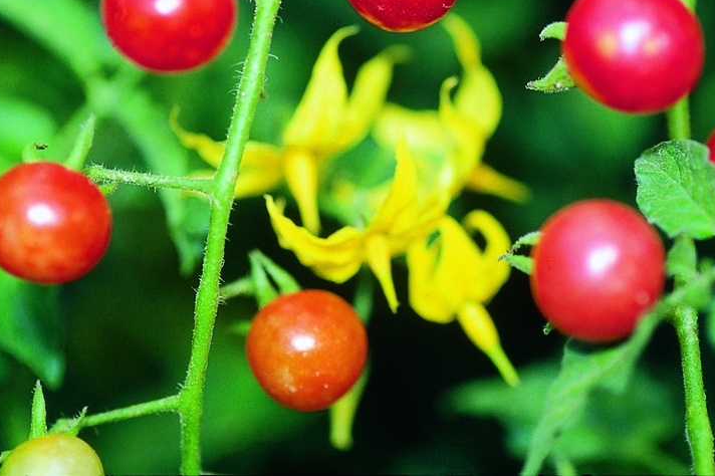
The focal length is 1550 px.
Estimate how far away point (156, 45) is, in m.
0.204
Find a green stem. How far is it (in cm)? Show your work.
Position in the image: (120, 415)
Edge pixels: (50, 429), (178, 402)
Size in the image = √((178 − 50)² + (429 − 402)²) = 131 px
True size ≈ 1.7 cm
Distance = focal length × true size / size in the image = 1550 × 1.7 / 131 = 20.1 cm
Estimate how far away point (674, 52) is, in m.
0.178
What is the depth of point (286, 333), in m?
0.218
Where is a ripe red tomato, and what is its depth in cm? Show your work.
Position in the image: (633, 44)
Edge pixels: (574, 1), (692, 89)
Size in the image = √((692 − 574)² + (89 − 1)²) = 147 px
True size ≈ 1.7 cm
Distance = focal length × true size / size in the image = 1550 × 1.7 / 147 = 17.9 cm
